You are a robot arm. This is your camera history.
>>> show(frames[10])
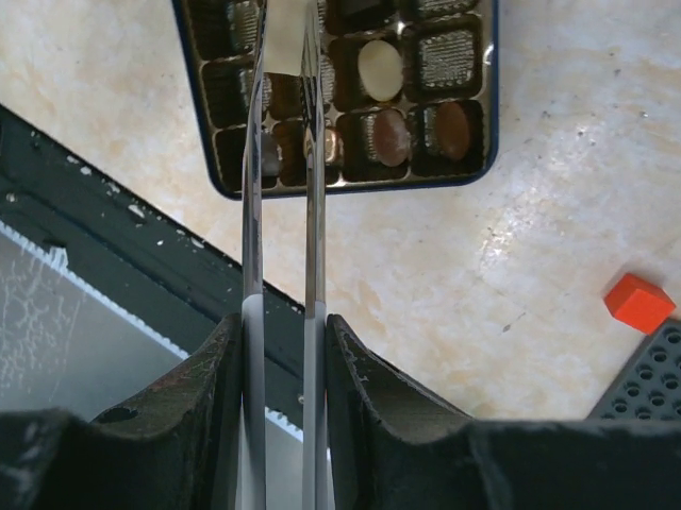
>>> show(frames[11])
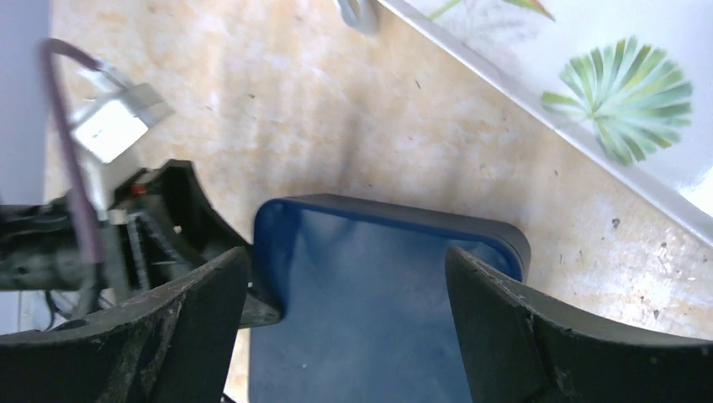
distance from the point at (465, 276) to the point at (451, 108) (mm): 167
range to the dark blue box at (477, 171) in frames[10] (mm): 269
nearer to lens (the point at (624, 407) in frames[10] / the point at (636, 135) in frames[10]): point at (636, 135) in frames[10]
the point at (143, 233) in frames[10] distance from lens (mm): 413
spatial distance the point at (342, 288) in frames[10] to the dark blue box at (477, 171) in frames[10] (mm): 157
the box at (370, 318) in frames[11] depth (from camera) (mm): 228
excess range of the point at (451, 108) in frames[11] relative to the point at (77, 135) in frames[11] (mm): 70
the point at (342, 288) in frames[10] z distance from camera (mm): 383
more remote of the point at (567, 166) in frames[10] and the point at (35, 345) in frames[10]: point at (35, 345) in frames[10]
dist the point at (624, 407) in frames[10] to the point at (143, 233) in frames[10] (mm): 415
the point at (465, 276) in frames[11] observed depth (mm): 123
